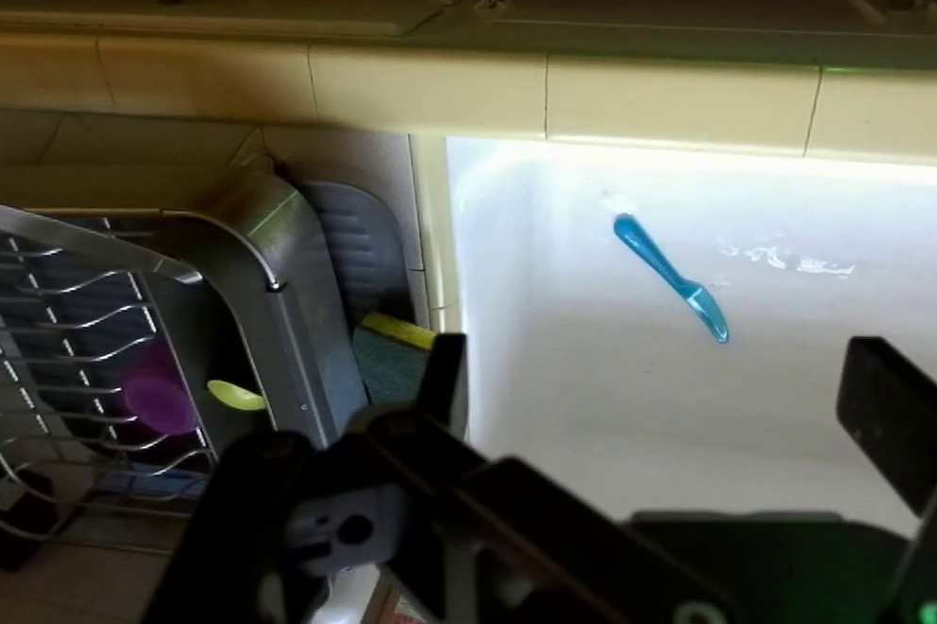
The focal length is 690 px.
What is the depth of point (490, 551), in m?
0.089
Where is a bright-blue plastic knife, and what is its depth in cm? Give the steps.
Location: (670, 276)
Endpoints: (616, 214), (729, 334)
Size in pixels = √((729 − 616)² + (334 − 214)²) = 165 px
True size ≈ 16.9 cm
Depth = focal length × true size ÷ size in pixels = 690 × 16.9 ÷ 165 = 70.7 cm
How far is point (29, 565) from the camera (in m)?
0.778
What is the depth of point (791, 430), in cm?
73.9
